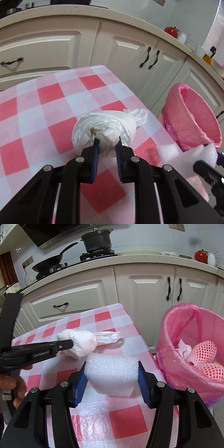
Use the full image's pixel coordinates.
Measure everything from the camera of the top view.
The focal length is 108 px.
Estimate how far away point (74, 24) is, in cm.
27.1
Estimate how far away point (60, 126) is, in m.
0.178
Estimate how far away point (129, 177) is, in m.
0.067
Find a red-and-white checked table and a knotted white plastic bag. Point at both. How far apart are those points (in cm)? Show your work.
Red-and-white checked table: pixel (38, 109), depth ≈ 18.4 cm
Knotted white plastic bag: pixel (106, 127), depth ≈ 11.6 cm
Gap in the image plane ≈ 13.9 cm
Depth gap = 18.4 - 11.6 = 6.8 cm
Total distance = √(gap in the image plane² + depth gap²) = √(13.9² + 6.8²) = 15.5 cm
